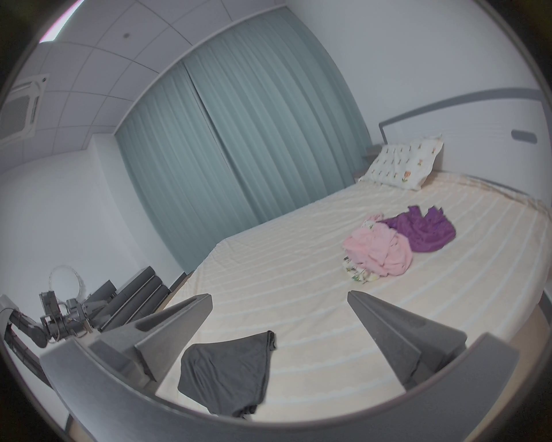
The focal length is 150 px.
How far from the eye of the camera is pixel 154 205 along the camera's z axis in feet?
6.413

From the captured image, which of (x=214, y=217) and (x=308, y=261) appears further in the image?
(x=214, y=217)

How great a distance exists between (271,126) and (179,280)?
2.666m

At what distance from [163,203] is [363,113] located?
9.504ft

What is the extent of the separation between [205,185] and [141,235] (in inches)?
53.01

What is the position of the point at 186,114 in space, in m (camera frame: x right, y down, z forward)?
(-1.122, -1.346, 1.458)

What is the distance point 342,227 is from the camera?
0.761 metres

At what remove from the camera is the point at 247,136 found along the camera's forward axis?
1.528m

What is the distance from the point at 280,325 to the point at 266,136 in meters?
1.679

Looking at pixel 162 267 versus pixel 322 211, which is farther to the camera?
pixel 162 267

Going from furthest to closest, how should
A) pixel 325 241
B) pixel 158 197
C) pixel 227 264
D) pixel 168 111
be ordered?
pixel 158 197
pixel 168 111
pixel 227 264
pixel 325 241

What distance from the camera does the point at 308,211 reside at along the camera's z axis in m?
1.238

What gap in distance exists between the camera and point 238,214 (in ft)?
6.158

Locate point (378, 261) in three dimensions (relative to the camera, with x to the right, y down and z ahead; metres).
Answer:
(0.309, 0.119, 0.384)

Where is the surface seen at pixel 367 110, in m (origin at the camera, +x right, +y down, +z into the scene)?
(0.958, -1.148, 1.174)

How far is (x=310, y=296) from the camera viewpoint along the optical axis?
1.528 feet

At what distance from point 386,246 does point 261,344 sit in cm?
46.8

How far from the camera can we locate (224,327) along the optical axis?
0.476 m

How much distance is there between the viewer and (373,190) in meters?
0.970

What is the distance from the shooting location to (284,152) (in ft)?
5.132

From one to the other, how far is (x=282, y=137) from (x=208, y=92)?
1.095m

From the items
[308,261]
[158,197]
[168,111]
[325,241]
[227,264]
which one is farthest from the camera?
[158,197]

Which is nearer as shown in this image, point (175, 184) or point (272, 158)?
point (272, 158)
